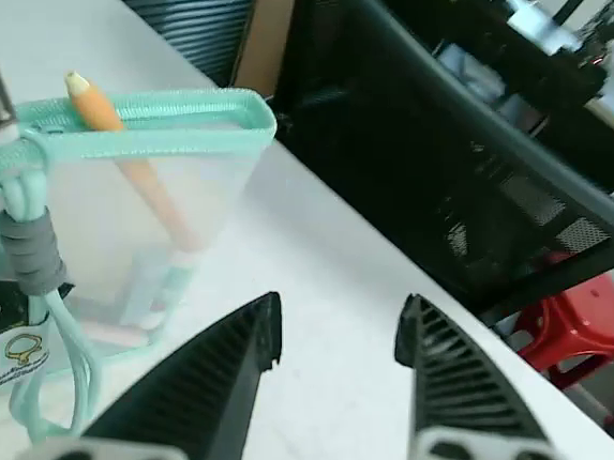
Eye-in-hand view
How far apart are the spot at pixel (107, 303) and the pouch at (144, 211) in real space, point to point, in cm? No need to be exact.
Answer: 9 cm
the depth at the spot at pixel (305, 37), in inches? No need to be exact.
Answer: 23 in
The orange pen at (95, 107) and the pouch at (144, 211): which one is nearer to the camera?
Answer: the orange pen
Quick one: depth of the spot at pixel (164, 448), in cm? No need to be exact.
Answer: 8 cm
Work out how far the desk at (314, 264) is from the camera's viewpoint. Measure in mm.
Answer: 473 mm
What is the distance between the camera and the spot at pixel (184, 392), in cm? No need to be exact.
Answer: 9 cm
